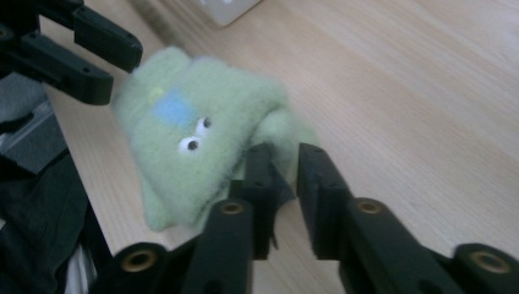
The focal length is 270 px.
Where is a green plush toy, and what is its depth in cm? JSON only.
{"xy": [198, 109], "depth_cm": 9.6}
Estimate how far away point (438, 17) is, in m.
0.158
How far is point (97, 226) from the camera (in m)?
0.251
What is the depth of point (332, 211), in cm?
7.2
